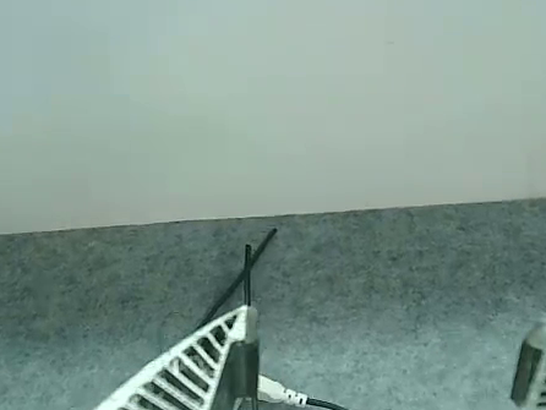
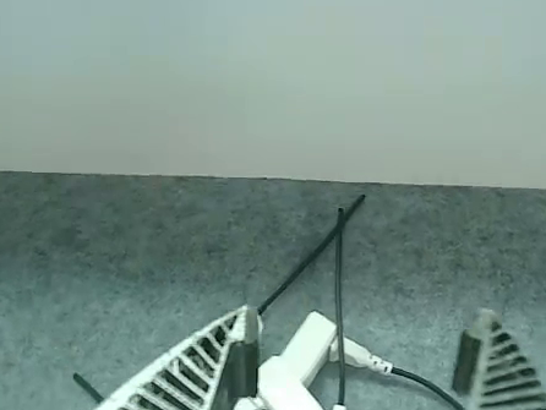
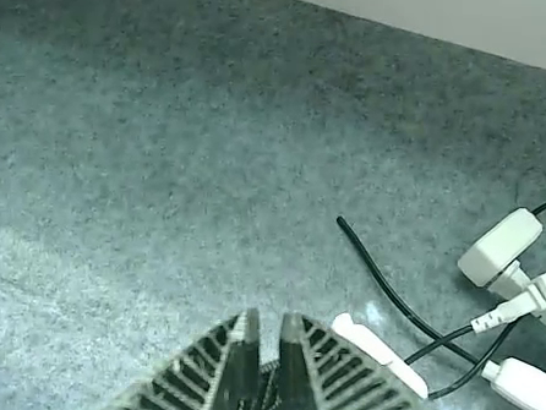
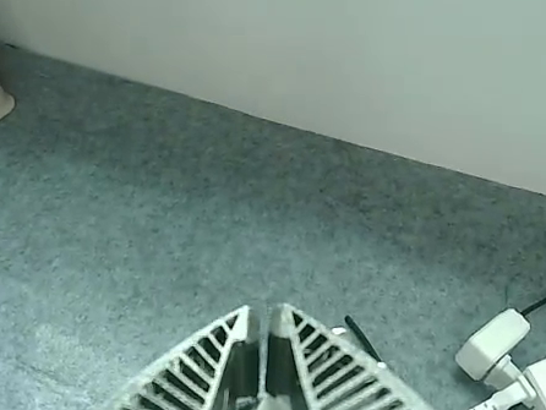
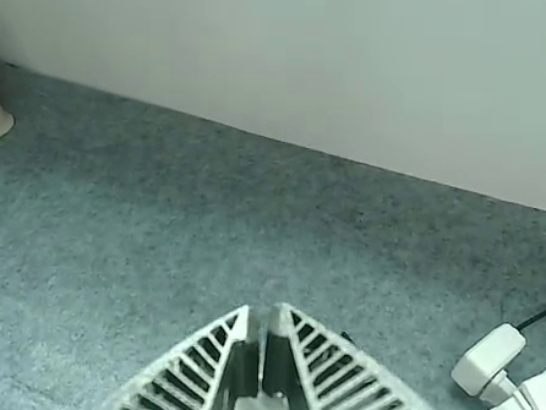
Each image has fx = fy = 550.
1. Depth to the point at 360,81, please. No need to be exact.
486 mm
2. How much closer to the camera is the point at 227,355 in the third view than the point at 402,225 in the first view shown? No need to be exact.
325 mm
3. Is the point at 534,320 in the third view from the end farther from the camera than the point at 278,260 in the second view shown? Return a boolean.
False
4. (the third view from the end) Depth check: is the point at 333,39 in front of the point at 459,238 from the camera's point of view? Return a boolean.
False
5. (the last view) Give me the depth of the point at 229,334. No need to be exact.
116 mm
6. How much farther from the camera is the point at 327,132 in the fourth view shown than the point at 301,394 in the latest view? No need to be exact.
499 mm
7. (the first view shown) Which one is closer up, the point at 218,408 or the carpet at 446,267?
The point at 218,408
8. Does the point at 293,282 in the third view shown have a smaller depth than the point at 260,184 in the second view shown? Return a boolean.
True
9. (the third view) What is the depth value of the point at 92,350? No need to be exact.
344 mm
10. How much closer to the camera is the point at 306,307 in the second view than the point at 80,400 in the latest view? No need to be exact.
89 mm
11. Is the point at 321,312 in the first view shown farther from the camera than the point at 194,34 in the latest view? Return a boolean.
False
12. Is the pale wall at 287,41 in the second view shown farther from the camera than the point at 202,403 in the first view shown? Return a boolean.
True
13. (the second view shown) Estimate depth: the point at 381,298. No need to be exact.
376 mm
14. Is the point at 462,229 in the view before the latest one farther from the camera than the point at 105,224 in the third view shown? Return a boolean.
True
